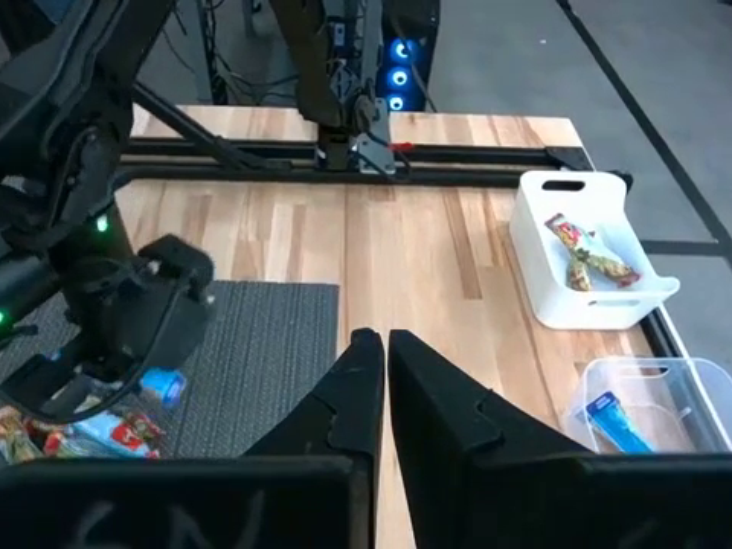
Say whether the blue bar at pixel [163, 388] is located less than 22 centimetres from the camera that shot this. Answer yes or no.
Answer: No.
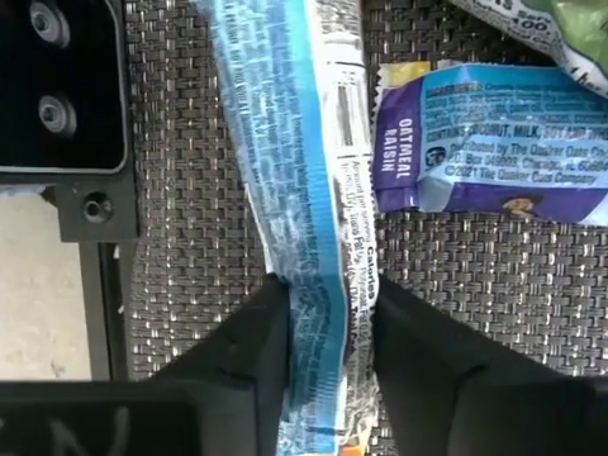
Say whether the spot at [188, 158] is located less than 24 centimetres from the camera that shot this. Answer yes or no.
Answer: Yes.
